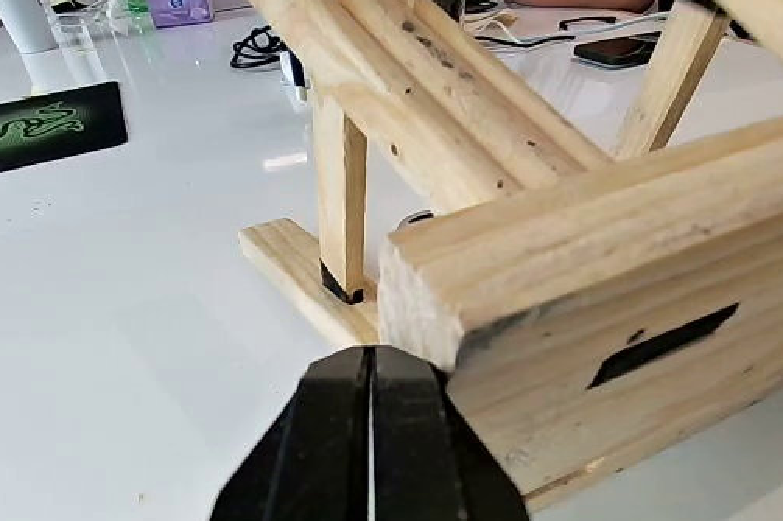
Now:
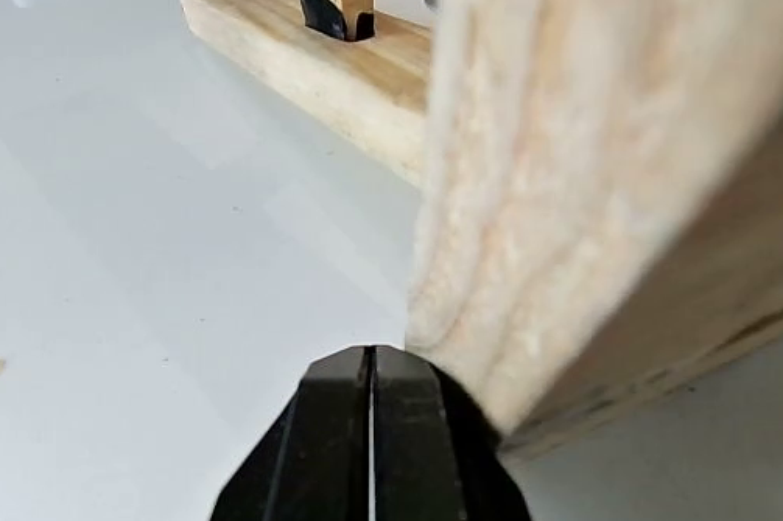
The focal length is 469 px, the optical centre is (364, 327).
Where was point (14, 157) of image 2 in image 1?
[123, 339]
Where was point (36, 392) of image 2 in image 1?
[160, 511]
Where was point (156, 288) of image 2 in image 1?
[227, 442]
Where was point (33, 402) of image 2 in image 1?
[159, 517]
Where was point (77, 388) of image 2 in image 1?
[184, 508]
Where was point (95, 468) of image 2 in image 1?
out of view
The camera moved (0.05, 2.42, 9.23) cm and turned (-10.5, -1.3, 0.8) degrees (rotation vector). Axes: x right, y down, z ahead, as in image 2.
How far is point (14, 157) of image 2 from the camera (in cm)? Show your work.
In image 1: (123, 339)
Lens distortion: small
With the camera's turn undone = (123, 339) rotated by (10.5, 1.3, -0.8) degrees = (133, 256)
Disparity in x = 133 - 14 = 119 px
Pixels from centre = 133 - 364 = -231 px
Depth = (focal length * move right - pixels from centre * move ahead) / disparity = (469 * 0.05 - (-231) * 9.23) / 119 = (23.45 - (-2132.13)) / 119 = 2155.58 / 119 = 18.1 cm
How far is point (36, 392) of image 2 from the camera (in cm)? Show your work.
In image 1: (160, 511)
Lens distortion: small
With the camera's turn undone = (160, 511) rotated by (10.5, 1.3, -0.8) degrees = (185, 419)
Disparity in x = 185 - 36 = 149 px
Pixels from centre = 185 - 364 = -179 px
Depth = (focal length * move right - pixels from centre * move ahead) / disparity = (469 * 0.05 - (-179) * 9.23) / 149 = (23.45 - (-1652.17)) / 149 = 1675.62 / 149 = 11.2 cm
